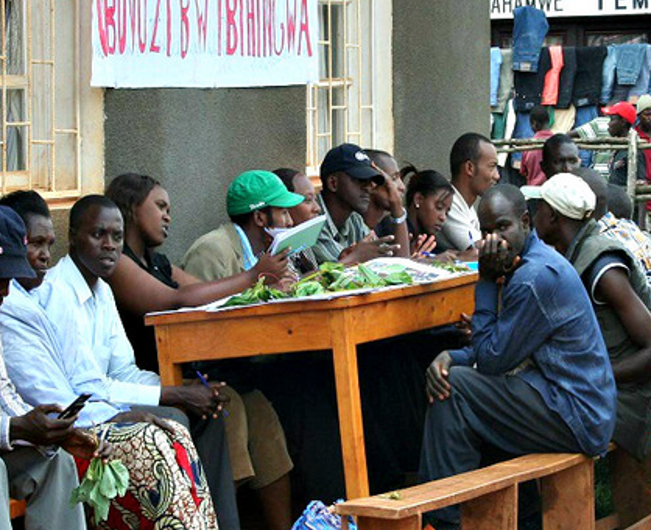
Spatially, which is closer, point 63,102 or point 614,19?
point 63,102

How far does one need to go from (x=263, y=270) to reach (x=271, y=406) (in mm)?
748

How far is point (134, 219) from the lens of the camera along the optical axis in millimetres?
6740

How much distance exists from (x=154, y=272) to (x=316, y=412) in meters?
1.06

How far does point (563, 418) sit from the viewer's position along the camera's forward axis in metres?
6.35

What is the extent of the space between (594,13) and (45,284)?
13652mm

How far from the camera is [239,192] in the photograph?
7.30 m

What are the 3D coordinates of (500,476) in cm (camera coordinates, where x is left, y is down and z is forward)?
(-63, 76, 591)

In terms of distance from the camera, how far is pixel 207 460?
633 cm

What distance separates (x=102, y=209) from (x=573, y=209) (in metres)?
1.96

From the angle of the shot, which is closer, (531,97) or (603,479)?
(603,479)

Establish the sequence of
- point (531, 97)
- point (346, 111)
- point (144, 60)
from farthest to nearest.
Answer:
point (531, 97), point (346, 111), point (144, 60)

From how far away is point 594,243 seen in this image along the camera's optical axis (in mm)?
6677

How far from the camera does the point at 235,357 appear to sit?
21.5ft

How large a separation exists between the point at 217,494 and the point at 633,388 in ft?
6.03

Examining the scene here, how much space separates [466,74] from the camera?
1051cm

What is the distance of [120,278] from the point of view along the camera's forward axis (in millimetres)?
6555

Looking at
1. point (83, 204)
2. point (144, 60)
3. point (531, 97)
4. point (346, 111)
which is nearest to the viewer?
point (83, 204)

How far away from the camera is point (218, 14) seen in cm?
790

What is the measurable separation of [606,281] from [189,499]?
2.00 metres

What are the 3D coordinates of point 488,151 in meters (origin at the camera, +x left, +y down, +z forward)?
(-0.93, -0.65, 9.33)

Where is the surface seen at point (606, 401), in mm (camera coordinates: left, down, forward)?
(-1099, 533, 6389)
